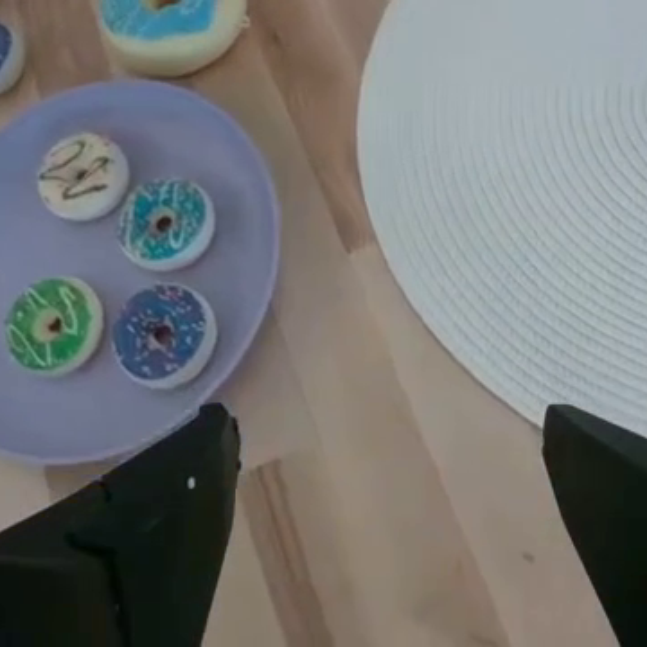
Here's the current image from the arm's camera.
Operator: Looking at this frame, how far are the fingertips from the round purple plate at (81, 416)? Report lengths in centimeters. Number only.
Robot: 20.9
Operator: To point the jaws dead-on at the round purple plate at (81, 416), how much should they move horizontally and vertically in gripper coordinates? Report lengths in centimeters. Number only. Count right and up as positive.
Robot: -13.0, -7.9
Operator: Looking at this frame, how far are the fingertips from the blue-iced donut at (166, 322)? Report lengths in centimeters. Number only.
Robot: 18.6
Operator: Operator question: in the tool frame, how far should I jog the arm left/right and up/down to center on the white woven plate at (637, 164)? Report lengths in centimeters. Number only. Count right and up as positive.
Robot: 12.7, 3.0
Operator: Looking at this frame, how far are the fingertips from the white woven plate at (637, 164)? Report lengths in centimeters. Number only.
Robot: 22.6
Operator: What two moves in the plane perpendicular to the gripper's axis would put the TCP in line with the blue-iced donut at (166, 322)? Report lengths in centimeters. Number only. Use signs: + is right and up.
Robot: -9.1, -3.8
